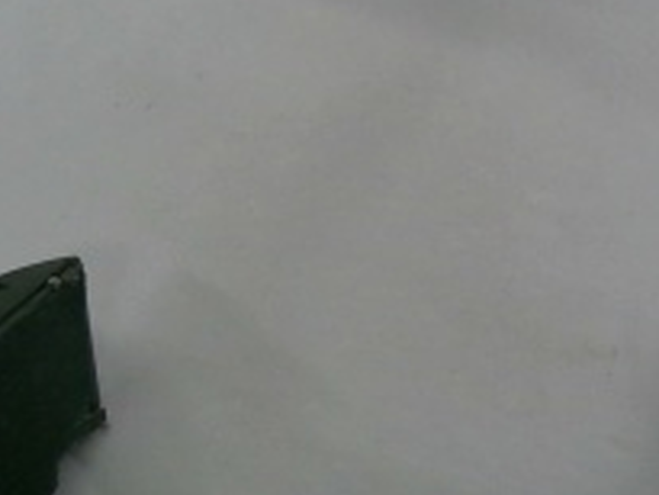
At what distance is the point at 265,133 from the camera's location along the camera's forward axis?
140 millimetres

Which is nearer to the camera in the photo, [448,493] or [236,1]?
[448,493]

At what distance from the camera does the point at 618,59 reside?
144 millimetres

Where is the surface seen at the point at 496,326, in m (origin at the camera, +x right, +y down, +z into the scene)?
(0.030, 0.014, 0.123)

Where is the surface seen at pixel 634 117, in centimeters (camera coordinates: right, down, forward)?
(6.2, -2.7, 13.9)

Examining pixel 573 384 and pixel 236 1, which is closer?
pixel 573 384

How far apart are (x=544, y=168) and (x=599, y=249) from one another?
1.9cm

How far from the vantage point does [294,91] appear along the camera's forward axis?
144 millimetres

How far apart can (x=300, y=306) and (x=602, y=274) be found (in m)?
0.056

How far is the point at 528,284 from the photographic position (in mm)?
126

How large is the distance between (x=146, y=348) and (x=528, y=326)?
0.067 meters

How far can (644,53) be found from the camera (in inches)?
5.70

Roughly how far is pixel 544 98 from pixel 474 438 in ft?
0.232

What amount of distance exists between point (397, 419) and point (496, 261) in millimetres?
34

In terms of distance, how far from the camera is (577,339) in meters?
0.122

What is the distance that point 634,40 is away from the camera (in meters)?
0.146

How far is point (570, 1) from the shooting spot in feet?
0.495

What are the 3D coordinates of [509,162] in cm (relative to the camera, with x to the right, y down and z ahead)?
(3.5, -1.7, 13.5)

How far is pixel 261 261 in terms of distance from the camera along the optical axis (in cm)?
12.9

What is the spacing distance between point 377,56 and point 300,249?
4.7 cm
